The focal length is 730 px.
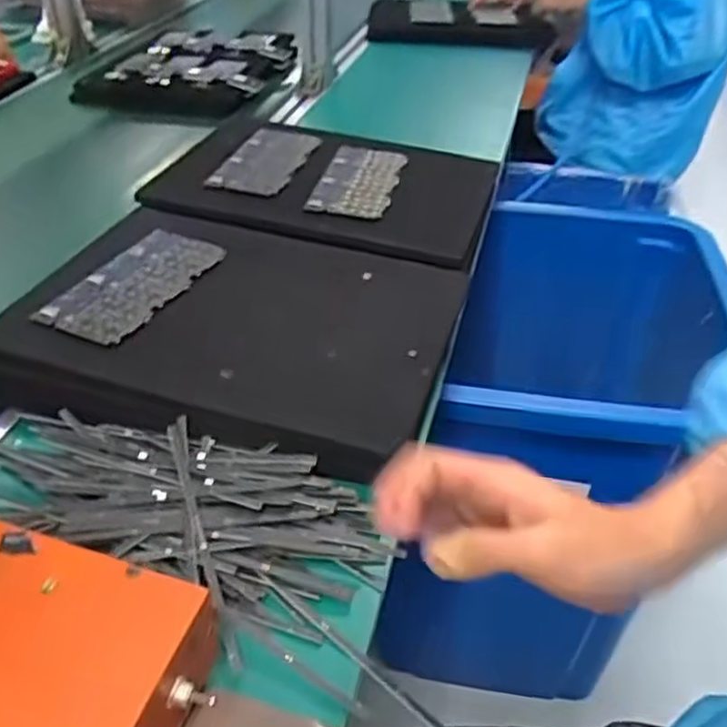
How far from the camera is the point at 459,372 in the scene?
3.593ft

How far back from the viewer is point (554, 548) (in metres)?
0.328

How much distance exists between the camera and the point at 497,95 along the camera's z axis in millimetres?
1466

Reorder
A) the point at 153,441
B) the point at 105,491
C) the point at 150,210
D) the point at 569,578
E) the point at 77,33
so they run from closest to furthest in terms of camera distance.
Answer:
1. the point at 569,578
2. the point at 105,491
3. the point at 153,441
4. the point at 150,210
5. the point at 77,33

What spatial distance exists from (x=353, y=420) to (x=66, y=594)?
0.222 meters

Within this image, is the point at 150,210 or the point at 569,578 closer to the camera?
the point at 569,578

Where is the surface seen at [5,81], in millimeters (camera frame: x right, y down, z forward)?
(-486, -382, 989)

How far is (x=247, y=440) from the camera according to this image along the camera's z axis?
0.496 m

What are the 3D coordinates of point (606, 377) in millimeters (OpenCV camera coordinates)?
(354, 21, 1061)

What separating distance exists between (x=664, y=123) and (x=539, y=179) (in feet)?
0.876

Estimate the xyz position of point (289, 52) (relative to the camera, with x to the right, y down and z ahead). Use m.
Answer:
(-0.105, -0.444, 1.048)

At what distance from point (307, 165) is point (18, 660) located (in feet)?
1.890

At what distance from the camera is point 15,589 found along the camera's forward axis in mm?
334

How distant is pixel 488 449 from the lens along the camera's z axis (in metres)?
0.742

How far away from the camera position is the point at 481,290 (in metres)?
1.057

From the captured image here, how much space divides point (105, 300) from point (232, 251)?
0.411 feet

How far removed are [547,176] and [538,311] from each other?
1.070ft

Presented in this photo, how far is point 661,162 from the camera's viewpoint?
1.402 metres

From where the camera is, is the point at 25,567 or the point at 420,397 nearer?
the point at 25,567

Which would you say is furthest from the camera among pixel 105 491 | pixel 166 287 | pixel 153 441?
pixel 166 287

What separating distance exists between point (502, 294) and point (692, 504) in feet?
2.374

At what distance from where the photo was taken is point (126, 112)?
947 millimetres

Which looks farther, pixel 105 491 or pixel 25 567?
pixel 105 491
